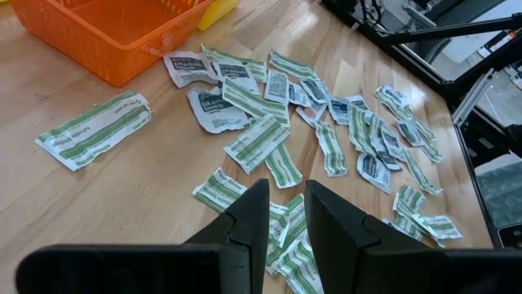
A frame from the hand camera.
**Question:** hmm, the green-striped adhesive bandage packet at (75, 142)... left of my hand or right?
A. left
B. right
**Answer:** A

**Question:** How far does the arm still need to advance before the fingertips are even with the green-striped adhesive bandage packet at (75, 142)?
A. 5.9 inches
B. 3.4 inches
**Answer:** B

